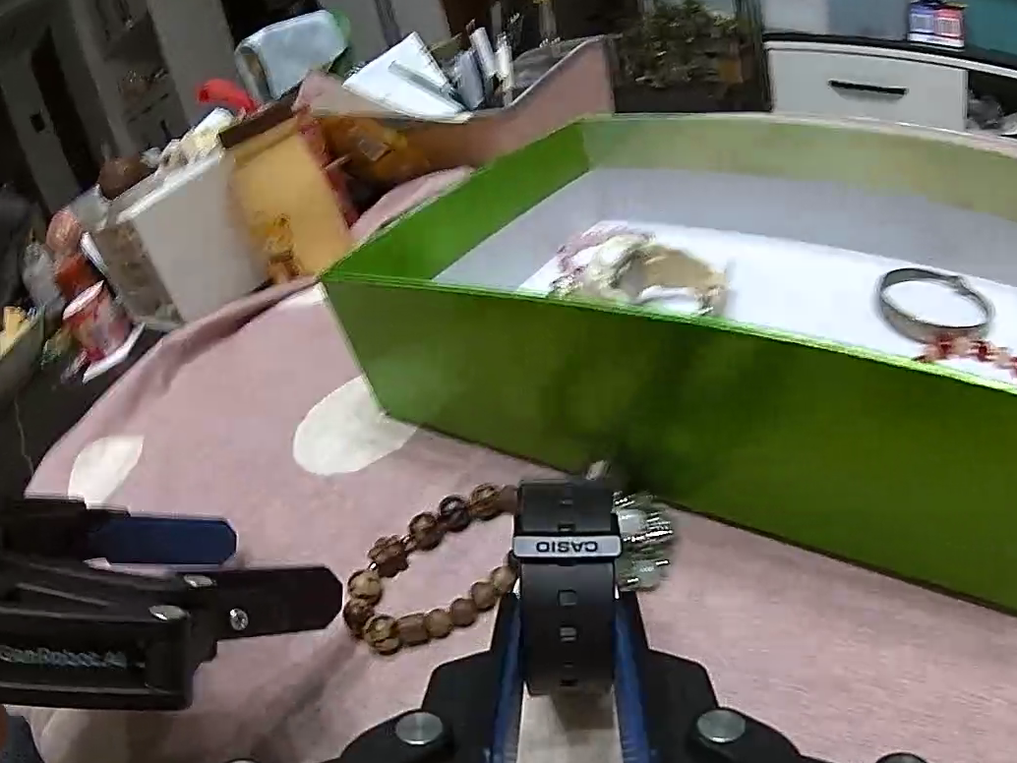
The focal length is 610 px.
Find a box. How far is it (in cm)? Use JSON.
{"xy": [960, 482], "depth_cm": 12.3}
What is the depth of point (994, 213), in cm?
22.6
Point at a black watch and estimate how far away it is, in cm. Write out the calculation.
Position in the image: (567, 549)
Edges: (520, 588), (615, 586)
Span in pixels = sqrt((615 - 520)^2 + (588 - 586)^2) = 95 px
Physical span ≈ 1.7 cm
Distance = focal length * physical span / span in pixels = 610 * 1.7 / 95 = 10.9 cm
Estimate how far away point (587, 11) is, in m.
3.043
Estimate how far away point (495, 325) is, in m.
0.179
